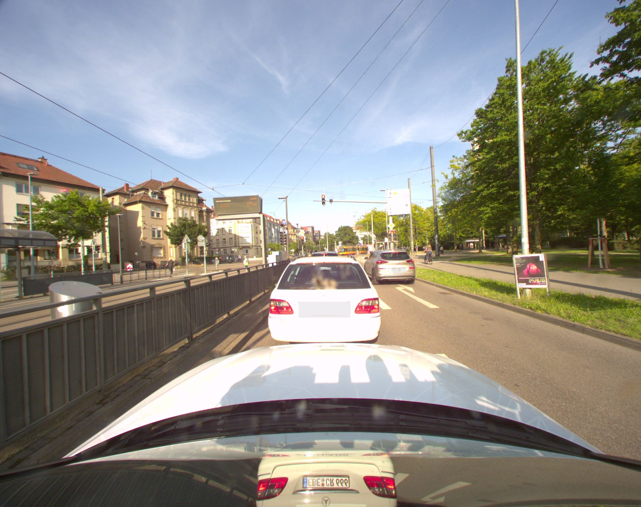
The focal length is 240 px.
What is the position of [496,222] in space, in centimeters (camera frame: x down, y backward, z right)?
(-197, -1631, 1170)

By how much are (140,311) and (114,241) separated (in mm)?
57501

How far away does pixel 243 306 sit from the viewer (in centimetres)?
599

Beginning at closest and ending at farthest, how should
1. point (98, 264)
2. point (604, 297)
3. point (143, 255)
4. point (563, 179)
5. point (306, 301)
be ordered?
1. point (306, 301)
2. point (604, 297)
3. point (563, 179)
4. point (98, 264)
5. point (143, 255)

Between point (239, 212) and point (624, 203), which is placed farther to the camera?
point (624, 203)

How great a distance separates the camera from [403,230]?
56767mm

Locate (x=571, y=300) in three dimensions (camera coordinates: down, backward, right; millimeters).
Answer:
(1147, -5757, 5914)

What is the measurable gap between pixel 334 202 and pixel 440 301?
44.5ft

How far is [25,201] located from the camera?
31.5m

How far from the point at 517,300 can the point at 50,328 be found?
11.9m

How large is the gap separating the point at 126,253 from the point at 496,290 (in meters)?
57.6

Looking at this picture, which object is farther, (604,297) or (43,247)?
(43,247)

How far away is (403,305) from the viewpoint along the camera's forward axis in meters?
6.87

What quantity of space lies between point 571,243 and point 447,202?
135 feet

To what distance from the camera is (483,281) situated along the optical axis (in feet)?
30.4

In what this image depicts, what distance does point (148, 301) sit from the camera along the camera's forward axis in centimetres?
289

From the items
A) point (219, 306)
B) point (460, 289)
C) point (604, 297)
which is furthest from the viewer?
point (460, 289)

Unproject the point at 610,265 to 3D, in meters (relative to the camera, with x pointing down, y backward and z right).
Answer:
(0.66, -12.44, 14.80)

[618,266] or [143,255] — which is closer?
[618,266]

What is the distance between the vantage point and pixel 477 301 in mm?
7181

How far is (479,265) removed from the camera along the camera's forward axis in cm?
1574

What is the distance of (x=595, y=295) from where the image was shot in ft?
18.7

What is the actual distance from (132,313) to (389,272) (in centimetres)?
930
